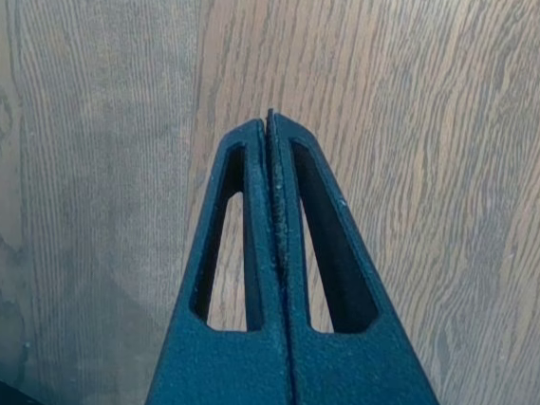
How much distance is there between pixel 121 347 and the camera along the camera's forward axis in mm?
522

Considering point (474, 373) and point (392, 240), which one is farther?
point (474, 373)

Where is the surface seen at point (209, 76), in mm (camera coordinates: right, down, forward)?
(-45, -90, 426)

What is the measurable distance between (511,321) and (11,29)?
17.94 inches

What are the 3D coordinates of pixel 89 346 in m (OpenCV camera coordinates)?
(-0.157, 0.123, 0.521)

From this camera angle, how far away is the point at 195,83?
428 millimetres

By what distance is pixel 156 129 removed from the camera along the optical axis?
0.440m

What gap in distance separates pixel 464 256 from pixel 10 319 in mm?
377

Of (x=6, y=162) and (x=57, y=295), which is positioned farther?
(x=57, y=295)

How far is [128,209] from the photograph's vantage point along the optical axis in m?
0.467

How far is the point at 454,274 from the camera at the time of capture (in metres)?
0.509

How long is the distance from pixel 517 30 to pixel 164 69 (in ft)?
0.808

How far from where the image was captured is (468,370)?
1.813 feet

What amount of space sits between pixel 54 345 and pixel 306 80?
0.310 metres

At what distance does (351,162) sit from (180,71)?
0.143 metres

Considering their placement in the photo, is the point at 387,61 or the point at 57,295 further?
the point at 57,295

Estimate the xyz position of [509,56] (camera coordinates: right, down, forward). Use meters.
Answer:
(0.166, -0.103, 0.435)

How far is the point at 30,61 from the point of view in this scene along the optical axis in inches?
16.28

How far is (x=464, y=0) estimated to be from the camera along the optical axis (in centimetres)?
41.6

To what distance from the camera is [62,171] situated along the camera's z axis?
45.0cm

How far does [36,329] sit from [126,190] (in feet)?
0.513

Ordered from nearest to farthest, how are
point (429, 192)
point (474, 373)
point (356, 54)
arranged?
1. point (356, 54)
2. point (429, 192)
3. point (474, 373)

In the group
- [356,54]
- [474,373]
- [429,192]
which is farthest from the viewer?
[474,373]
